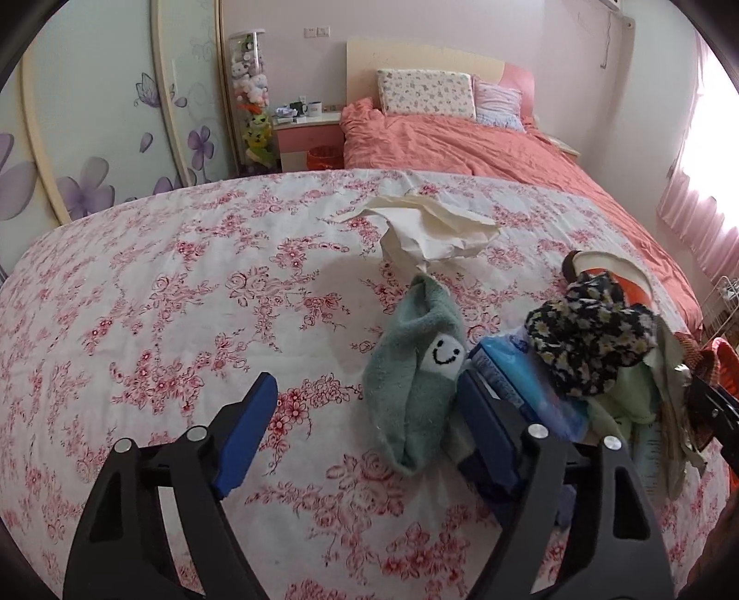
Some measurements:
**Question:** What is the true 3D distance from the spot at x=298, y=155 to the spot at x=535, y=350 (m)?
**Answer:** 1.909m

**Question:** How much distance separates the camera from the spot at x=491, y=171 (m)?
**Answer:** 1.026m

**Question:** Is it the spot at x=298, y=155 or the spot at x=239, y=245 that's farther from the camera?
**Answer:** the spot at x=298, y=155

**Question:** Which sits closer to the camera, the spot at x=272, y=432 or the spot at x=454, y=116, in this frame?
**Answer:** the spot at x=272, y=432

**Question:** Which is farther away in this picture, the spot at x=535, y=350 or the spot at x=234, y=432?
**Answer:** the spot at x=535, y=350

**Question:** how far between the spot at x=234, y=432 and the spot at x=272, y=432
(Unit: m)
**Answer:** 0.067m

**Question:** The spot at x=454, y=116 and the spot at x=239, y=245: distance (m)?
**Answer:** 1.920m

